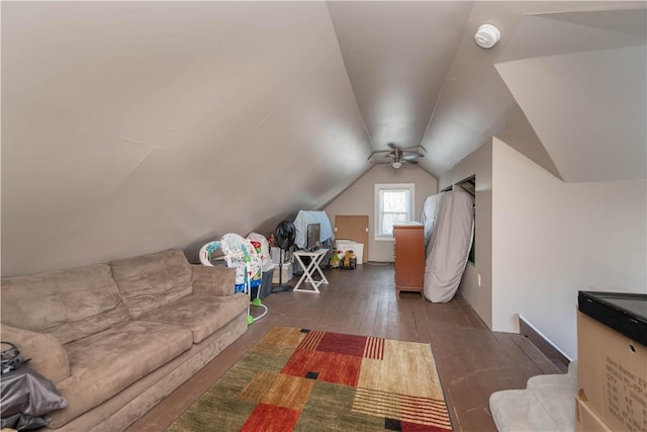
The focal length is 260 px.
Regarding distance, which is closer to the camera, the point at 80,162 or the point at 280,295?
the point at 80,162

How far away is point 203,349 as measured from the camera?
2184 millimetres

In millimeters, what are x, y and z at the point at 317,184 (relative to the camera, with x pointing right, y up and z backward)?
(-106, 596, -4906)

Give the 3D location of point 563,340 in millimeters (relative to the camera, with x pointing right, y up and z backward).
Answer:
(2375, -1230, -2551)

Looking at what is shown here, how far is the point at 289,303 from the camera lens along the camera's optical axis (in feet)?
12.4

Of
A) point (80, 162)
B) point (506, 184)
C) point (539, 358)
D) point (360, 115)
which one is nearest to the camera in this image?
point (80, 162)

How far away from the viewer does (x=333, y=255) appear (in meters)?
6.45

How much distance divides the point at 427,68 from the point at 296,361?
2.85 meters

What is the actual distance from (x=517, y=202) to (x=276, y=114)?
2.60m

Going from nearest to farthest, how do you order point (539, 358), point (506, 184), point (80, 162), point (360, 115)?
point (80, 162) < point (539, 358) < point (506, 184) < point (360, 115)

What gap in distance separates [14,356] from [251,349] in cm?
159

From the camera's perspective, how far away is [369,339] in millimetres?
2656

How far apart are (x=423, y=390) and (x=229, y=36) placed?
264 centimetres

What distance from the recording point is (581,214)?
8.18 ft

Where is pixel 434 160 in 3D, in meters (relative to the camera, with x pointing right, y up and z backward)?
(2.21, 1.11, -5.15)

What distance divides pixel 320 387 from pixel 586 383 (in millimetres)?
1523

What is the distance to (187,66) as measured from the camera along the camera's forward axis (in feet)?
4.75

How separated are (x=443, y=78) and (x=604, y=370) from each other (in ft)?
7.99

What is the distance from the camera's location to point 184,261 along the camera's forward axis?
2.97m

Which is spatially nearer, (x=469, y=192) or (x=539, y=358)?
(x=539, y=358)

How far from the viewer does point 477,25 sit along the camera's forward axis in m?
1.69

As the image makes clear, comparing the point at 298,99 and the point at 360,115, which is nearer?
the point at 298,99

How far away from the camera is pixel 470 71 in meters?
2.15
